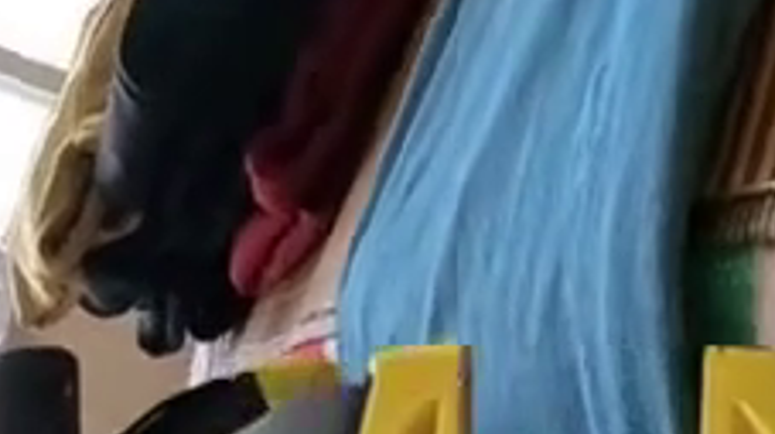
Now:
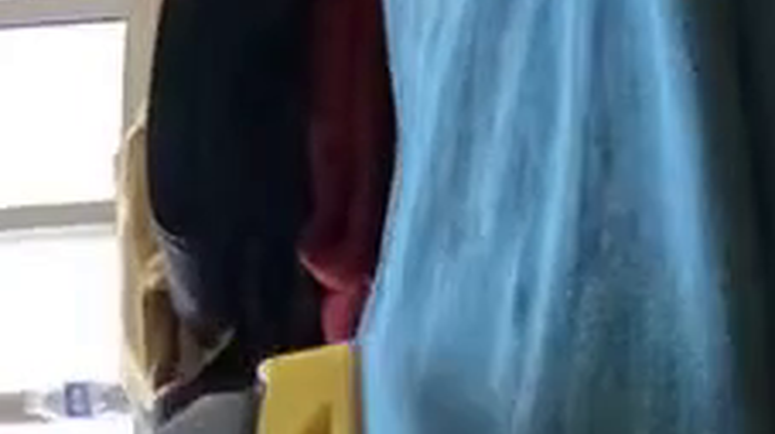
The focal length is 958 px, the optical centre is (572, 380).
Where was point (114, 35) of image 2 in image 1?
out of view
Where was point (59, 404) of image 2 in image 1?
out of view
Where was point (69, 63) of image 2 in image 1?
out of view
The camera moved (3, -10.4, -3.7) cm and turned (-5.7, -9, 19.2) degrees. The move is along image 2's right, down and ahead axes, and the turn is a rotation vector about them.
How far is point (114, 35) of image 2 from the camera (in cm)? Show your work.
Match in image 1: out of view, so can't triangulate
Estimated depth ≈ 185.5 cm
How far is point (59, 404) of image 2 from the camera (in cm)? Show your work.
Match in image 1: out of view, so can't triangulate
Estimated depth ≈ 173.0 cm
